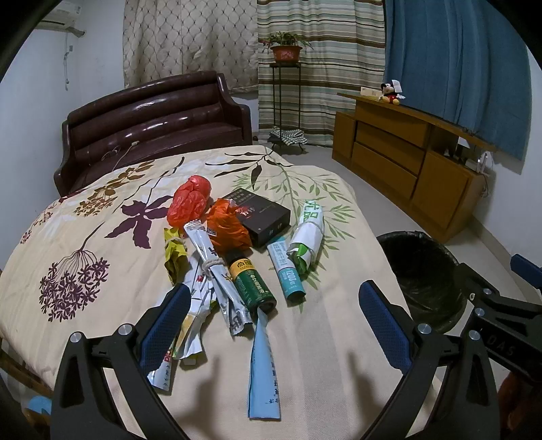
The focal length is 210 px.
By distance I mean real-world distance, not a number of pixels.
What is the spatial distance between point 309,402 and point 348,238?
0.587 ft

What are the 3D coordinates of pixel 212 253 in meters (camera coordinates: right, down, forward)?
(-0.056, 0.024, 0.183)

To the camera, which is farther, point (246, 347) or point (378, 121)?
point (378, 121)

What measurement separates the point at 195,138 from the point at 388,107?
1524mm

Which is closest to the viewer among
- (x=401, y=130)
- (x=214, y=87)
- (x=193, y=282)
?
(x=193, y=282)

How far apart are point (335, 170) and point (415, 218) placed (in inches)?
33.16

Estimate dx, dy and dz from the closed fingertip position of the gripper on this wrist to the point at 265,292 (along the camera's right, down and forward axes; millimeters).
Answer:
(-7, 17, 31)

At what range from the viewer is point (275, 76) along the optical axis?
178.0 centimetres

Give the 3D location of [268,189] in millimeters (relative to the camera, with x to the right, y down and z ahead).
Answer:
(-10, -62, 331)

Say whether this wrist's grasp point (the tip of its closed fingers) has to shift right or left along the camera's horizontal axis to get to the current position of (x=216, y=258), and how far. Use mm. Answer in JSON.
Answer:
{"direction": "left", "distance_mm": 51}

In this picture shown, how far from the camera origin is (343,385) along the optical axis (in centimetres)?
11.5

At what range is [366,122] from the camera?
1.33m

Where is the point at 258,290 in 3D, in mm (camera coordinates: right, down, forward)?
(-13, 51, 162)

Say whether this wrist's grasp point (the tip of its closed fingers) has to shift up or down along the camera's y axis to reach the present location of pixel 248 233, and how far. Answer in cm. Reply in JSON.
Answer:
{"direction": "up", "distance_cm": 2.9}

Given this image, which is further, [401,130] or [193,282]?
[401,130]

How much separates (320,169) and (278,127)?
1944 millimetres

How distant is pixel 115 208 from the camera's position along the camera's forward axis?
30.0 cm

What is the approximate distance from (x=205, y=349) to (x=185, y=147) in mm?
1741

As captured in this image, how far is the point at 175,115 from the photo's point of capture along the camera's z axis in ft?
5.76

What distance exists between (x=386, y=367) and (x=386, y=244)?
0.33 metres

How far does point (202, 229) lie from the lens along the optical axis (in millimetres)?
197

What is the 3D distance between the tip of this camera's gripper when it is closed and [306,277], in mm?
74

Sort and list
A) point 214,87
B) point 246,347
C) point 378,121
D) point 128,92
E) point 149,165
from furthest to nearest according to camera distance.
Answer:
point 214,87, point 128,92, point 378,121, point 149,165, point 246,347

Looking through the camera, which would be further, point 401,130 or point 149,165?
point 401,130

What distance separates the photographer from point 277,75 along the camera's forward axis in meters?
1.75

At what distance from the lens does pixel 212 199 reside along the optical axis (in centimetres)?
31.0

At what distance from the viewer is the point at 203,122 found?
1.90 meters
